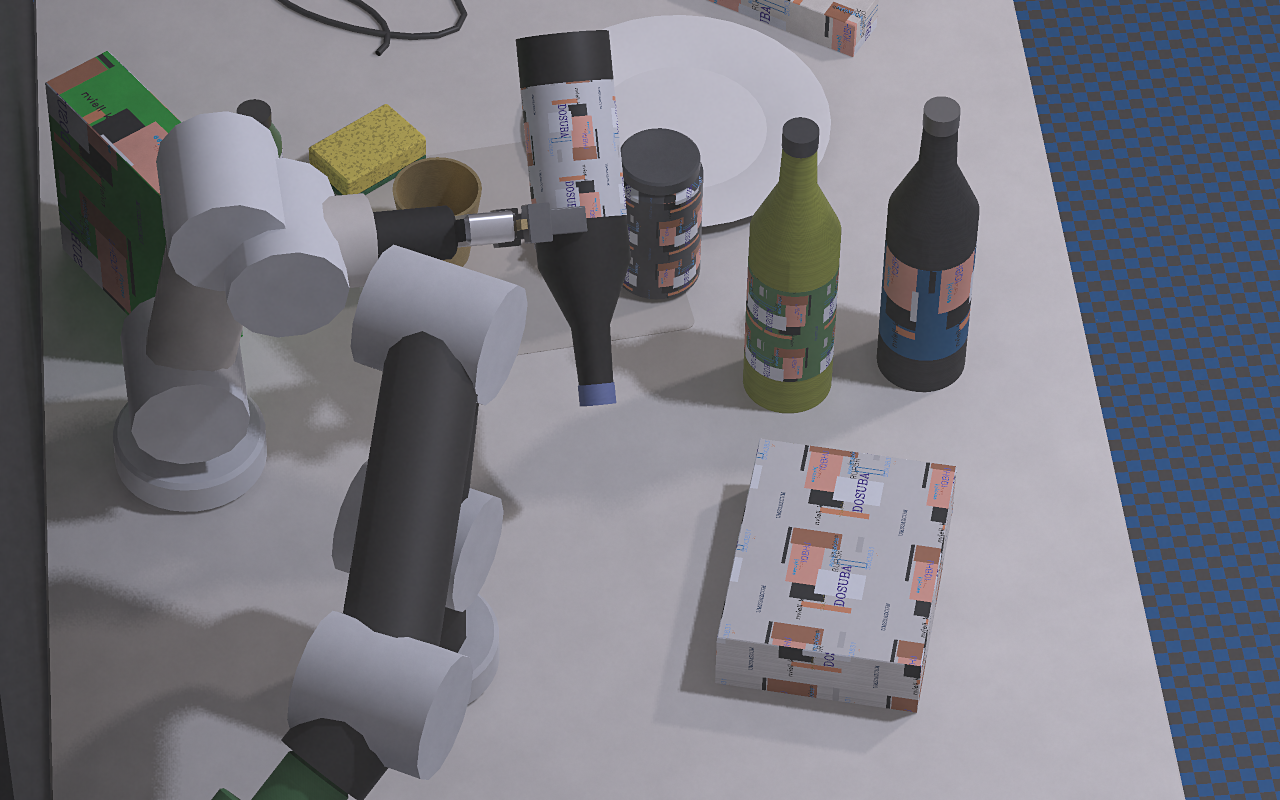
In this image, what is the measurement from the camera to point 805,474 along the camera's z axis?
3.996 metres

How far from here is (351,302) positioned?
13.775ft

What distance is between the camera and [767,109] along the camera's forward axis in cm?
435.6

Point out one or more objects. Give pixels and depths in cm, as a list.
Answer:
- jar (662, 212): 411.7 cm
- sponge (368, 152): 427.9 cm

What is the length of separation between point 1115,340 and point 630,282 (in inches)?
44.34

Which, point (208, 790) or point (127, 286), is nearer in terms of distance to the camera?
point (208, 790)

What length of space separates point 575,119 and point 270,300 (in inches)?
11.37

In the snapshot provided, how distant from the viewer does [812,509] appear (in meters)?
3.970

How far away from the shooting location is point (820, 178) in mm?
4307

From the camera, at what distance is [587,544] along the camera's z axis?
158.25 inches

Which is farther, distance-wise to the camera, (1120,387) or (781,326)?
(1120,387)

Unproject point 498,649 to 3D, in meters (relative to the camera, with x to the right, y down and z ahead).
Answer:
(-0.114, 0.201, 3.915)

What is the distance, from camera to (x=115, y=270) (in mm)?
4158

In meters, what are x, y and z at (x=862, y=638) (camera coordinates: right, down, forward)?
(0.178, 0.191, 3.880)

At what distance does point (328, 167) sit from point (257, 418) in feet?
1.006

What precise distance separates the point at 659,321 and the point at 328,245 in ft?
1.476

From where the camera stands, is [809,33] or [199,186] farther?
[809,33]

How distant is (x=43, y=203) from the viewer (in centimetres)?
427.3
